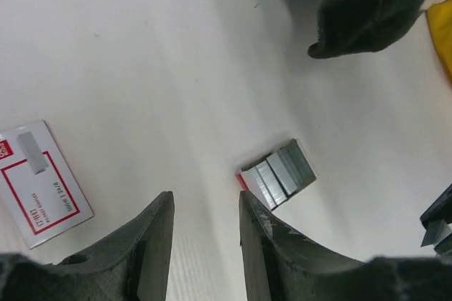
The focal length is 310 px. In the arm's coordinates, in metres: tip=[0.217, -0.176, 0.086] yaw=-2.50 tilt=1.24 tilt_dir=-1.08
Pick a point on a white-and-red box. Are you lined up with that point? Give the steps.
White-and-red box: at (20, 154)
Where the gripper would land, going straight down: (163, 218)
Gap right in the picture ≈ -0.091 m
Gap up in the picture ≈ 0.030 m
Picture right, in the arm's axes = (cos(yaw), sin(yaw)) = (cos(-2.50), sin(-2.50)) = (-0.801, -0.598)
Picture up, in the arm's axes = (-sin(yaw), cos(yaw)) = (0.598, -0.801)
Move = gap right × picture right + gap up × picture up = -0.091 × (-0.801, -0.598) + 0.030 × (0.598, -0.801) = (0.091, 0.030) m
New position = tip + move = (0.217, -0.176) + (0.091, 0.030) = (0.308, -0.146) m
Length of the move = √(0.091² + 0.030²) = 0.096 m
Lined up (within 0.02 m)? 0.096 ≥ 0.02, so no
